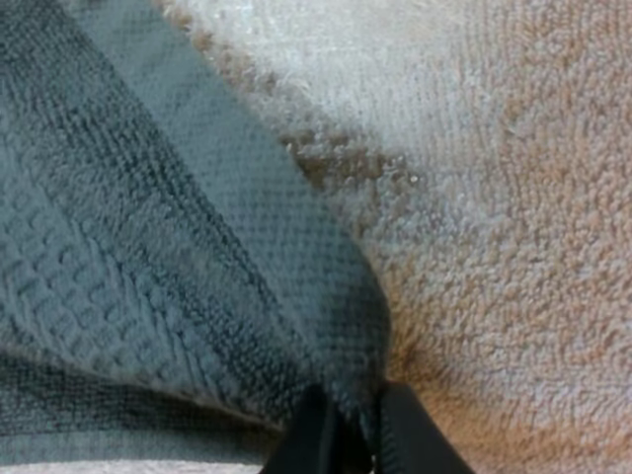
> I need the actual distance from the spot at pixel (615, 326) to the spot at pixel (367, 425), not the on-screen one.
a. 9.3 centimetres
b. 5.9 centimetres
a. 9.3 centimetres
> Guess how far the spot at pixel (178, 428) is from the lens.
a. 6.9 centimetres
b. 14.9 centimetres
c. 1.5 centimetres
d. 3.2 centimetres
b. 14.9 centimetres
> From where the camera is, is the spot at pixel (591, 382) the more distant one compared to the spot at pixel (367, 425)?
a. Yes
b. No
a. Yes
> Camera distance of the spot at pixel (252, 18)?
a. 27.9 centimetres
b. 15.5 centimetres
b. 15.5 centimetres
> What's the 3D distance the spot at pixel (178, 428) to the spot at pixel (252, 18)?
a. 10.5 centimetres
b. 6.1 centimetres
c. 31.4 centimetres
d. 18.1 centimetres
a. 10.5 centimetres
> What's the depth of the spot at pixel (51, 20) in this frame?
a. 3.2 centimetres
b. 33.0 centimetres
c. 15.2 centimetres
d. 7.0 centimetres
c. 15.2 centimetres
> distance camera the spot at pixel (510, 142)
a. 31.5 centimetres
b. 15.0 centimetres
b. 15.0 centimetres
